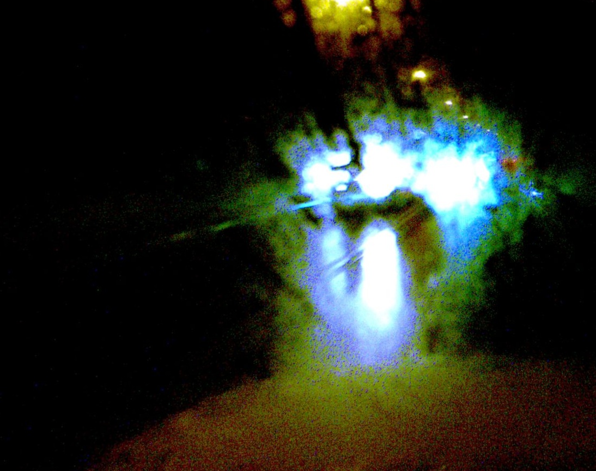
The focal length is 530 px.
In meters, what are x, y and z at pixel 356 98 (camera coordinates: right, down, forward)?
(2.66, -6.68, 26.57)

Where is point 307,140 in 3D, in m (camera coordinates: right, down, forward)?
(0.27, -3.74, 22.14)

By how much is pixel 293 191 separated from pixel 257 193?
7.86ft

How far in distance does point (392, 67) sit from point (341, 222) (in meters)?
6.94

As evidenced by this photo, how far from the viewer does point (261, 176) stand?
728 inches

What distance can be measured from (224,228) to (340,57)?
7871 millimetres

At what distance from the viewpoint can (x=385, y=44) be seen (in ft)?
48.1

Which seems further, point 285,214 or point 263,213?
point 285,214

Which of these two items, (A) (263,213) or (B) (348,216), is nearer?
(A) (263,213)

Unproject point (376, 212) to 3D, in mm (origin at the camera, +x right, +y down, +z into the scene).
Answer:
(2216, -596, 16071)

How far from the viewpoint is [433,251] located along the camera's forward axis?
8.86 metres

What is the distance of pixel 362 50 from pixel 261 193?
5566 millimetres

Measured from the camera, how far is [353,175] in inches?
645

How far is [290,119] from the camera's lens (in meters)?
20.4

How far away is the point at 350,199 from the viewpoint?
16322 millimetres

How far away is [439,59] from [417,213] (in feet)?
20.7

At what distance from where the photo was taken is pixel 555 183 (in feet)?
71.3

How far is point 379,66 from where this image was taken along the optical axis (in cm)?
1913

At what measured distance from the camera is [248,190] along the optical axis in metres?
17.6

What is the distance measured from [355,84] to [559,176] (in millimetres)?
9995
